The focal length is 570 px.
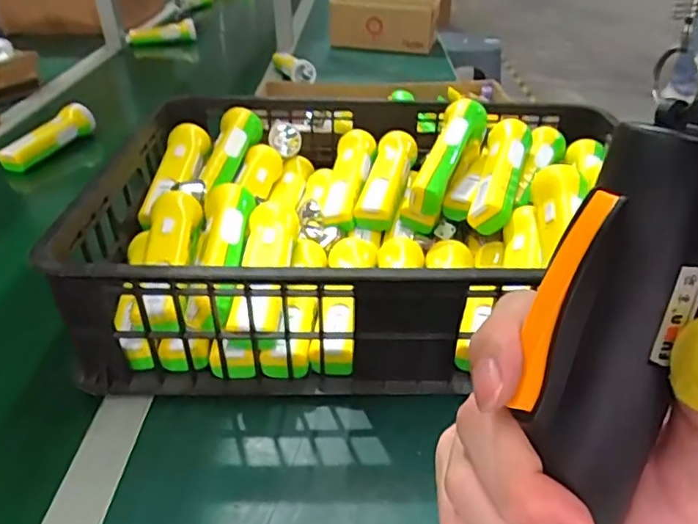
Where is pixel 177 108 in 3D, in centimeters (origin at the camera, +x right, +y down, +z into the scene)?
(-21.6, -19.4, 72.5)

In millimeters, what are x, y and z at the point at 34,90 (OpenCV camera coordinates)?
(-687, -374, 1274)

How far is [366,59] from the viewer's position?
1.425m

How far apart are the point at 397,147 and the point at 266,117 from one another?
190 millimetres

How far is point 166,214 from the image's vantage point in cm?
57.2

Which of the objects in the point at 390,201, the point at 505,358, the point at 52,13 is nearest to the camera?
the point at 505,358

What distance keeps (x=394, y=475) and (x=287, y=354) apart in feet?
0.437

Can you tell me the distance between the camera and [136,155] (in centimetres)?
64.5

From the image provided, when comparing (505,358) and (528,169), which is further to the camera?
(528,169)

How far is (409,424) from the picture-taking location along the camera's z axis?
1.545ft

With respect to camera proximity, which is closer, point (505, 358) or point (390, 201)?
point (505, 358)

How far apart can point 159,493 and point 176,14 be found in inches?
76.15

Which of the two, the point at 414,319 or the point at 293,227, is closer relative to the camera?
the point at 414,319

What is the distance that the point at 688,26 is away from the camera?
0.135m

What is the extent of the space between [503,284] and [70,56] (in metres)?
1.811

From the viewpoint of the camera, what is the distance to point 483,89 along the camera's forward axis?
100.8cm

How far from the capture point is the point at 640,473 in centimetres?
17.3

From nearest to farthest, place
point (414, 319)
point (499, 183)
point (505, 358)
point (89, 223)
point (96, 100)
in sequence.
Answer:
point (505, 358) < point (414, 319) < point (89, 223) < point (499, 183) < point (96, 100)

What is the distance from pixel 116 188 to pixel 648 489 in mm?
564

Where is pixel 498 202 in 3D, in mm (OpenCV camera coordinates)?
(153, -60, 571)

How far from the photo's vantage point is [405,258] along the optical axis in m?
0.590

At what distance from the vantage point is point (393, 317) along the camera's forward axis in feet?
1.488

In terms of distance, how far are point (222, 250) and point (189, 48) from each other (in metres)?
1.334
